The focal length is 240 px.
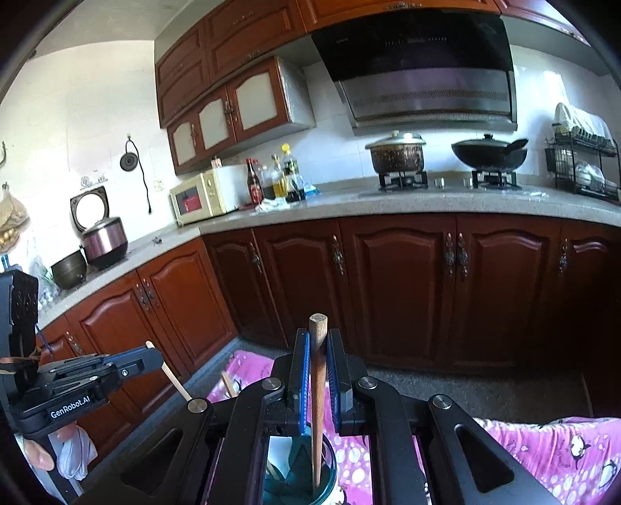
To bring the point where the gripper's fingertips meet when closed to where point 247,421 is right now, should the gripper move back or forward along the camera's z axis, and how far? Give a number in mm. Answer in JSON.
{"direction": "back", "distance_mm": 68}

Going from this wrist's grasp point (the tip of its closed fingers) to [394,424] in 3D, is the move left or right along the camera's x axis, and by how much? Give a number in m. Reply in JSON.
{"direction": "right", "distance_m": 0.023}

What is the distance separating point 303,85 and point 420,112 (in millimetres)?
672

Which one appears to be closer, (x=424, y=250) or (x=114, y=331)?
(x=424, y=250)

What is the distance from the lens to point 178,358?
3.550 ft

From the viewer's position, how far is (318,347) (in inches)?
4.51

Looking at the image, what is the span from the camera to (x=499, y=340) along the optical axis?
69.8cm

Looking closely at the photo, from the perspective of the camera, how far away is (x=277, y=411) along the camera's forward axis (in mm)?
71

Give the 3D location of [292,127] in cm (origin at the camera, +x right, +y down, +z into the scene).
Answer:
(-10.9, -80.2, 110.9)

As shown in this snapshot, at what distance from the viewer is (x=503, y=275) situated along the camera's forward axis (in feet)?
1.997

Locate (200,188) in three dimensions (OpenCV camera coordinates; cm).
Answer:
(-69.3, -53.7, 128.4)

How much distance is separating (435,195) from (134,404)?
154.9 cm

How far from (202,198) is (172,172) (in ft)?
1.676

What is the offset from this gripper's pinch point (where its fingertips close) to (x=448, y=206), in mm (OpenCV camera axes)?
(398, -241, 476)

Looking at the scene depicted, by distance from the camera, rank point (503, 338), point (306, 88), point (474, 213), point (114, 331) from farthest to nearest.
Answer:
point (306, 88) > point (114, 331) > point (503, 338) > point (474, 213)

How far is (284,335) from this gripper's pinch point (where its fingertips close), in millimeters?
1162

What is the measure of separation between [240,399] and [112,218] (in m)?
1.246

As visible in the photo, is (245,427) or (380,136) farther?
(380,136)

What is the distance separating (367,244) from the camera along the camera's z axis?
0.808m

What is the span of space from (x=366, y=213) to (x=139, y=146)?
1.637 metres

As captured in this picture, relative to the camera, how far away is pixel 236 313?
54.15 inches

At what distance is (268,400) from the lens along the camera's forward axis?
73 mm

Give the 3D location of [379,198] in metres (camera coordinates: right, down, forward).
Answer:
(0.213, -0.247, 0.716)

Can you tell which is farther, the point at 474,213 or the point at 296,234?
the point at 296,234

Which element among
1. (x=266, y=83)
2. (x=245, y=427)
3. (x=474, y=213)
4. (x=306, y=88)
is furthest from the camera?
(x=306, y=88)

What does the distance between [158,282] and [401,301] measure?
1.086 m

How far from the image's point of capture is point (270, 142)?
53.81 inches
